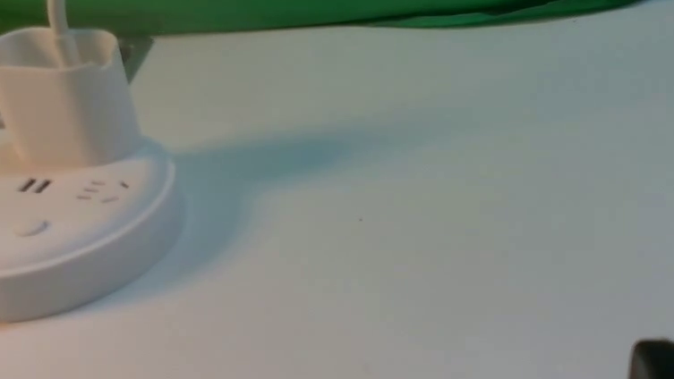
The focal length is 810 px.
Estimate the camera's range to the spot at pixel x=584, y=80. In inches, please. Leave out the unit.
21.0
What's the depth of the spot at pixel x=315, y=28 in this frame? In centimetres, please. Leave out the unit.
65.2
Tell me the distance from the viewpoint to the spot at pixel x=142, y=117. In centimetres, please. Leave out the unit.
54.8
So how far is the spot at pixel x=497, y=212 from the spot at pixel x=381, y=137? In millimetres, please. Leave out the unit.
106
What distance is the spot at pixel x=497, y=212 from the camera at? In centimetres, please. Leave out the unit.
41.9
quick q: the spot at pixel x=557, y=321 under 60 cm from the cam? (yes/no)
Yes
